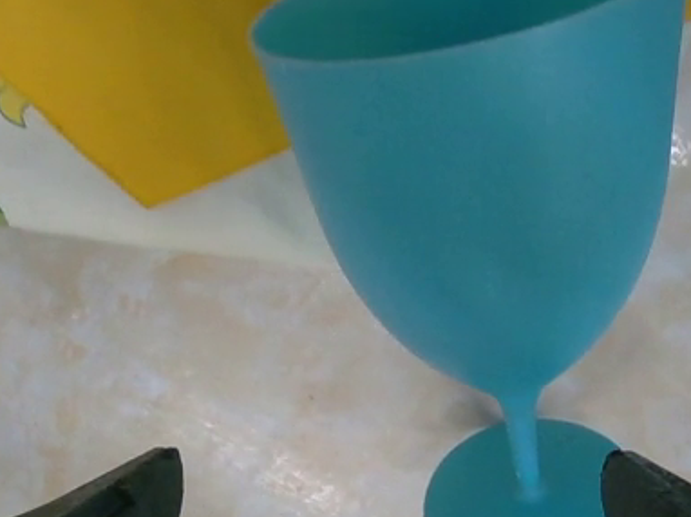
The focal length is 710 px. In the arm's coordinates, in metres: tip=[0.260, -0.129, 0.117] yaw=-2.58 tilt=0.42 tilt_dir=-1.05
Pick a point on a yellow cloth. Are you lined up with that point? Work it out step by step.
Yellow cloth: at (114, 22)
Where the gripper would land: (391, 285)
Error right in the image ≈ -0.067 m
Error up in the image ≈ 0.083 m
Image right, in the arm's axes = (cos(yaw), sin(yaw)) = (cos(-2.58), sin(-2.58)) = (-0.846, -0.533)
Image up, in the arm's axes = (-sin(yaw), cos(yaw)) = (0.533, -0.846)
Move = error right × image right + error up × image up = -0.067 × (-0.846, -0.533) + 0.083 × (0.533, -0.846) = (0.101, -0.035) m
New position = tip + move = (0.260, -0.129) + (0.101, -0.035) = (0.361, -0.164) m
Length of the move = √(0.101² + (-0.035)²) = 0.107 m
Lined up (within 0.02 m)? 0.107 ≥ 0.02, so no
